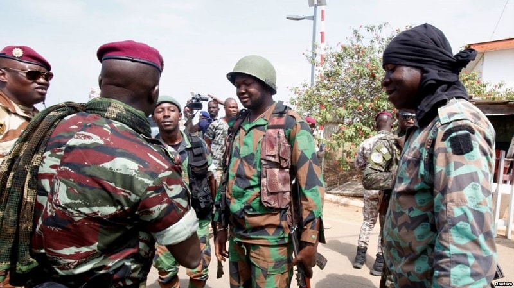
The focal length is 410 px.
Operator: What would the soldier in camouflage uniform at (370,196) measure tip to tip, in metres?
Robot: around 1.57 m
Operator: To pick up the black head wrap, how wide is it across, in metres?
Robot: around 0.35 m
